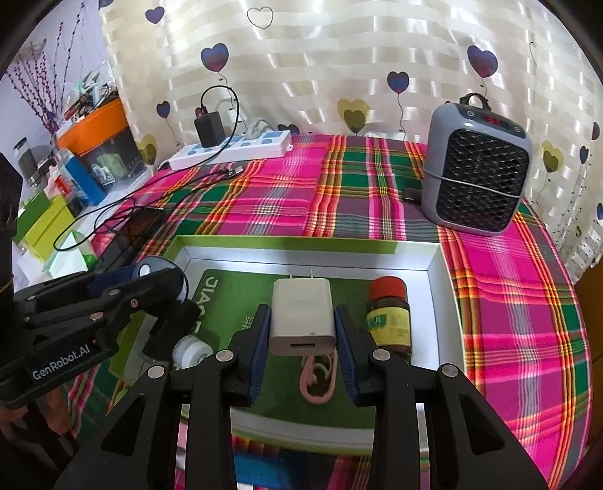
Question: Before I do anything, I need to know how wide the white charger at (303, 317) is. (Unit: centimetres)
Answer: Approx. 3 centimetres

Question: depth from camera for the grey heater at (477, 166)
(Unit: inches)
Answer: Approx. 6 inches

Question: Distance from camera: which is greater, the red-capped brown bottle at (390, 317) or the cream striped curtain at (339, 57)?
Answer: The cream striped curtain

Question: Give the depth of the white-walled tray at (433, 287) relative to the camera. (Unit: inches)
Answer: Approx. 6 inches

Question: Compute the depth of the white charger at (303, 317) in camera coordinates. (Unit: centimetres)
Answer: Approx. 11 centimetres

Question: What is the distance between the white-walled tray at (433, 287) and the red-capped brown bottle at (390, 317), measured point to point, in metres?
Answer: Approx. 0.06 metres

